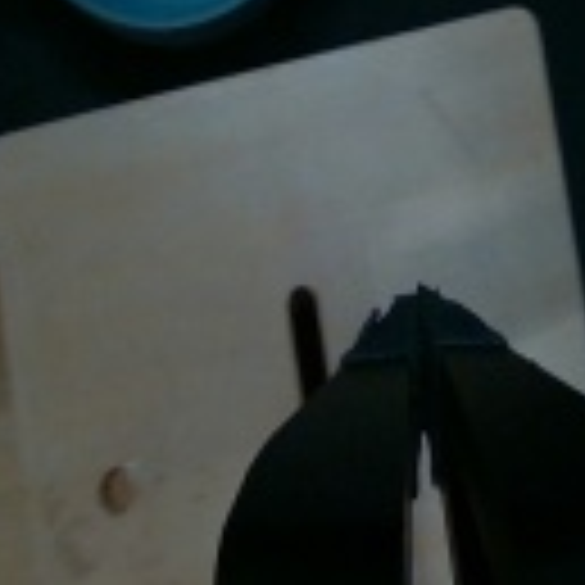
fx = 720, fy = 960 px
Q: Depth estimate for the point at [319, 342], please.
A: About 18.6cm.
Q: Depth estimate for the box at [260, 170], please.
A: About 18.6cm.
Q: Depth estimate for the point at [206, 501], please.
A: About 18.5cm.
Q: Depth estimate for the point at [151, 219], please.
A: About 18.8cm.
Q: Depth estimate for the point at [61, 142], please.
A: About 18.9cm.
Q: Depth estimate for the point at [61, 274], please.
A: About 18.9cm.
